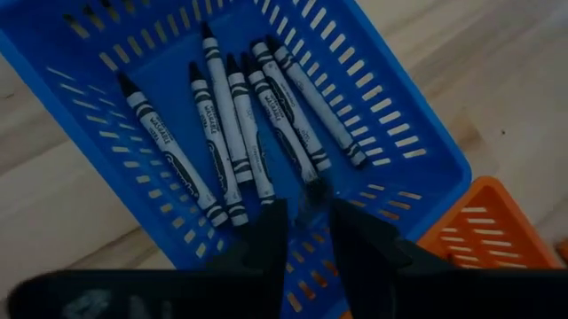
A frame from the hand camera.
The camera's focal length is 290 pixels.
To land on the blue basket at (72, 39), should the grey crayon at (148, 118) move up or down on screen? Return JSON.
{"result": "up"}
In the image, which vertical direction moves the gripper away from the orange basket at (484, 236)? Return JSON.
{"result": "up"}
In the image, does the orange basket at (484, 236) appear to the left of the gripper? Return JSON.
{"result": false}
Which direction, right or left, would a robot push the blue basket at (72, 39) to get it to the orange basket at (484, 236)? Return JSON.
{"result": "right"}
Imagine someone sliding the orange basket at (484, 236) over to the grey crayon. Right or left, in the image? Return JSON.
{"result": "left"}
